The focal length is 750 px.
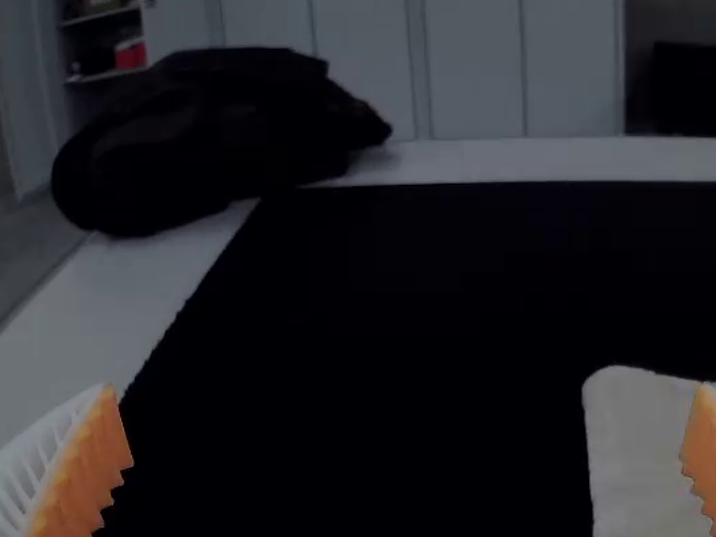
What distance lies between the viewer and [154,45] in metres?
3.31

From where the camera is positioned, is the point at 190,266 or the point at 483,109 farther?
the point at 483,109

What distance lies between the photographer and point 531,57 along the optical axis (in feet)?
11.16

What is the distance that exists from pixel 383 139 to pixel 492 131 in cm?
262.3

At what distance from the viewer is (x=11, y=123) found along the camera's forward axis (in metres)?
3.54

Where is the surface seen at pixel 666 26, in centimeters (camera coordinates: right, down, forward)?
(174.2, -140.7, 373.7)

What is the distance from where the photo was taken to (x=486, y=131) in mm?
3611

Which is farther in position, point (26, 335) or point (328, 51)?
point (328, 51)

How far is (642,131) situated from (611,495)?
4051 millimetres

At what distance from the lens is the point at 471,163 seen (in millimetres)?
1004

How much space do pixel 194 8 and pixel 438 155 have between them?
278.3 centimetres

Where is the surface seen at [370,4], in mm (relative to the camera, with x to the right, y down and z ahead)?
(43, -1284, 3418)

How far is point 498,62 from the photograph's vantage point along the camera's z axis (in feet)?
11.31

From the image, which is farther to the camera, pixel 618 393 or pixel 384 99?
pixel 384 99

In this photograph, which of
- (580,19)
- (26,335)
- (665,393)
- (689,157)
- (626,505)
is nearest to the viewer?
(626,505)

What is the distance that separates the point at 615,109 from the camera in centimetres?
343.0

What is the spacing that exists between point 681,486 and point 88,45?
443.7 centimetres

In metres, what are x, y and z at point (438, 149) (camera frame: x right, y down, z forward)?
(0.118, -0.176, 1.084)

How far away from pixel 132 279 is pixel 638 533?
57.7cm

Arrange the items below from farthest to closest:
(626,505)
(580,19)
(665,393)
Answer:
(580,19), (665,393), (626,505)

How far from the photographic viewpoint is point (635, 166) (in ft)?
3.09

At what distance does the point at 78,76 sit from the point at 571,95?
2757 millimetres

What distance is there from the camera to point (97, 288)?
0.74 m
